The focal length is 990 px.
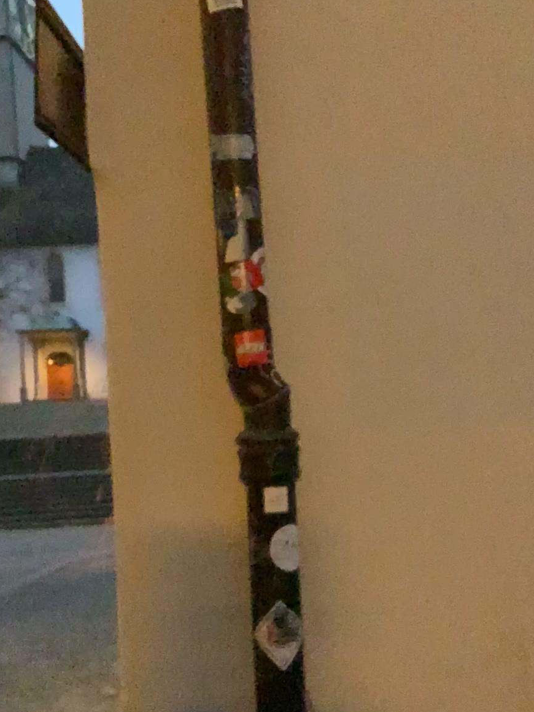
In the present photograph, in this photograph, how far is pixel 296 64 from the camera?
2087 millimetres

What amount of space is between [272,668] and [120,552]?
1.29ft

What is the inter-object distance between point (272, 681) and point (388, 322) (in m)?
0.77

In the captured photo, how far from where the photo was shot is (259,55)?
81.8 inches

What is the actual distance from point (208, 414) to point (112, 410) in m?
0.22

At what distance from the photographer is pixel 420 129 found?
2082 millimetres

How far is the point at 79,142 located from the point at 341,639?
46.3 inches

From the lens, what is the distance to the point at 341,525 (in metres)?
2.05

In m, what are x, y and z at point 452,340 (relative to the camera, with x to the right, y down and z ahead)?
(0.39, -0.03, 2.07)

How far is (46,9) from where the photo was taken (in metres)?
2.10

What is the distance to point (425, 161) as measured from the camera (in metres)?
2.08

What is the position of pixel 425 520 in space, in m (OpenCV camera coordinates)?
(0.33, 0.34, 2.05)

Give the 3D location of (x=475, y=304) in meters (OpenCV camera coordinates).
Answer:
(0.44, -0.11, 2.07)

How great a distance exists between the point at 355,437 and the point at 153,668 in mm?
630

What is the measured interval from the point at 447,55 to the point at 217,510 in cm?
107

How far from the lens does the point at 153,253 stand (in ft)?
6.79

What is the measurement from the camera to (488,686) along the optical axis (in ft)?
6.68

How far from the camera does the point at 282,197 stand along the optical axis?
2074 mm
